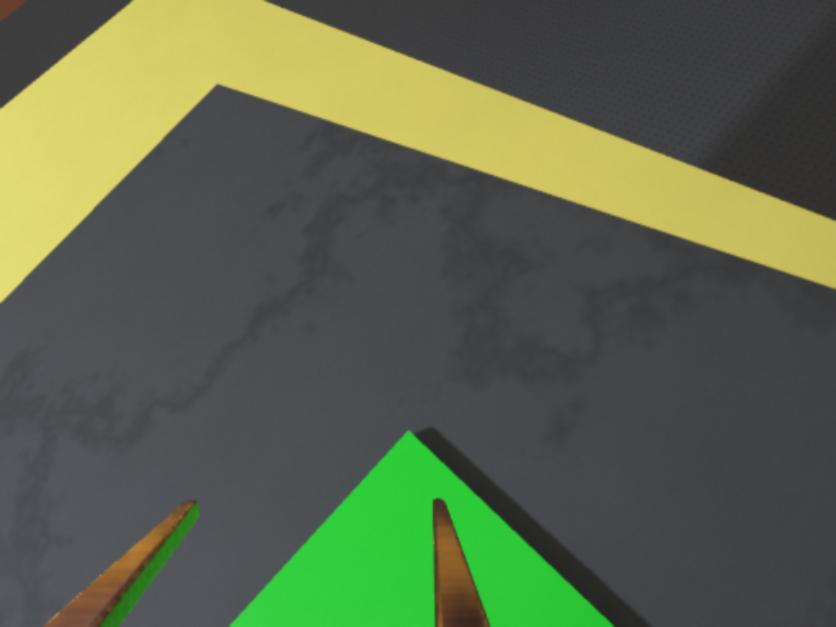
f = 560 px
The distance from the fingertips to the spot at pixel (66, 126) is 43.4 cm.
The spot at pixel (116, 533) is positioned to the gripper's left.
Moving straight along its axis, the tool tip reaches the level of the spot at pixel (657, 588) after 4.8 cm.
